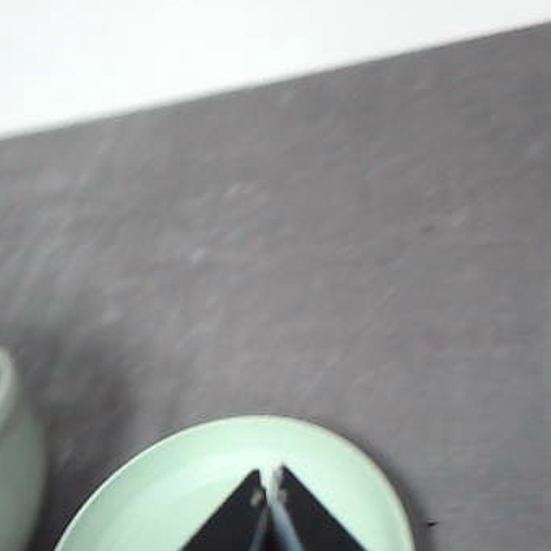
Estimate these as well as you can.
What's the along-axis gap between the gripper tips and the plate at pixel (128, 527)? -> That'd be 242mm.
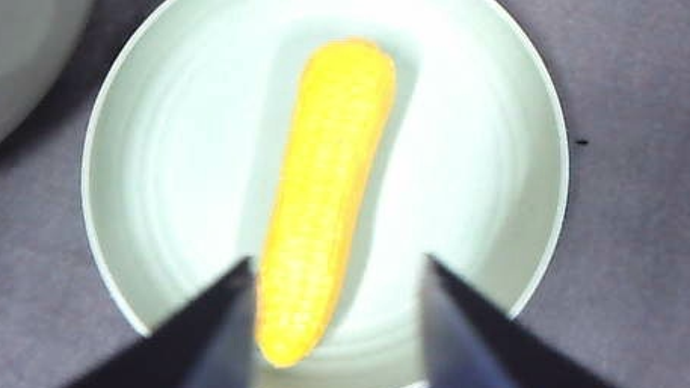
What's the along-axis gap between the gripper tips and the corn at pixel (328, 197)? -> That'd be 119mm.
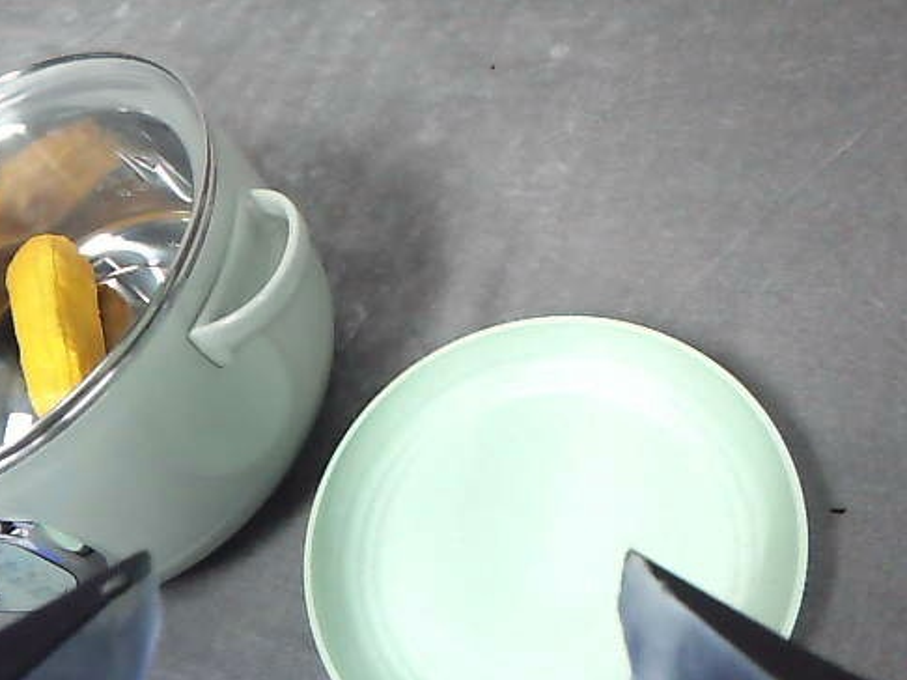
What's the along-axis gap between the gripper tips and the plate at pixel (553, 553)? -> That'd be 190mm.
